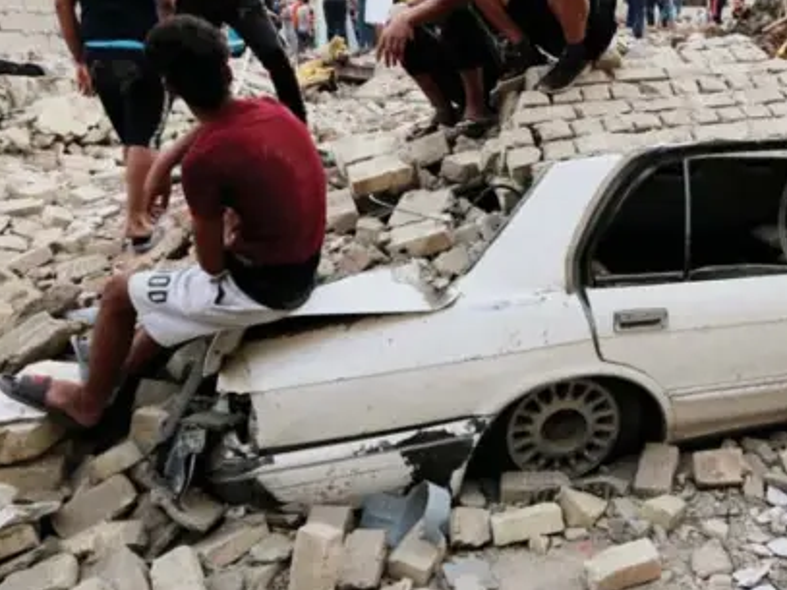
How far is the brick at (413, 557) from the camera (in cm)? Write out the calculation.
Endpoints: (418, 528), (401, 578)
Real size ≈ 16.3 cm
Size in pixels = √((418 - 401)² + (578 - 528)²) = 53 px
Focal length ≈ 870 px
Depth = focal length × real size / size in pixels = 870 × 16.3 / 53 = 267.6 cm
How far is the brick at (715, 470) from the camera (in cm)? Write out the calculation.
Endpoints: (690, 467), (746, 467)
Real size ≈ 20.0 cm
Size in pixels = 746 - 690 = 56 px
Depth = focal length × real size / size in pixels = 870 × 20.0 / 56 = 310.7 cm
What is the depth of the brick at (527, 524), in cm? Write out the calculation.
Endpoints: (490, 529), (563, 517)
Real size ≈ 24.1 cm
Size in pixels = √((563 - 490)² + (529 - 517)²) = 74 px
Depth = focal length × real size / size in pixels = 870 × 24.1 / 74 = 283.3 cm
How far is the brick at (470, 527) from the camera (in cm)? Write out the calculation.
Endpoints: (470, 506), (470, 548)
Real size ≈ 13.7 cm
Size in pixels = 548 - 506 = 42 px
Depth = focal length × real size / size in pixels = 870 × 13.7 / 42 = 283.8 cm
